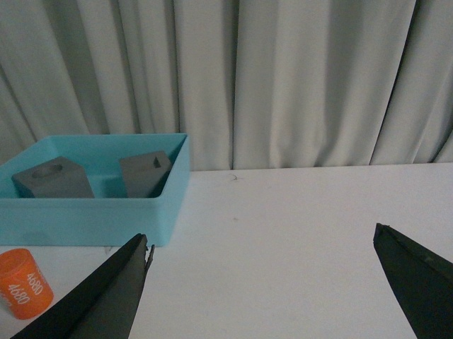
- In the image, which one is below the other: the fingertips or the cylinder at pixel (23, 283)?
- the cylinder at pixel (23, 283)
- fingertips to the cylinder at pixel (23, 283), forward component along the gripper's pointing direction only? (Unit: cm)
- 14.2 centimeters
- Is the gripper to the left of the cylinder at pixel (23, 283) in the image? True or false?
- false
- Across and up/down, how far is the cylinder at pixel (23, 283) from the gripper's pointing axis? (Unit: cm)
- 24.8 centimeters to the left, 20.7 centimeters down
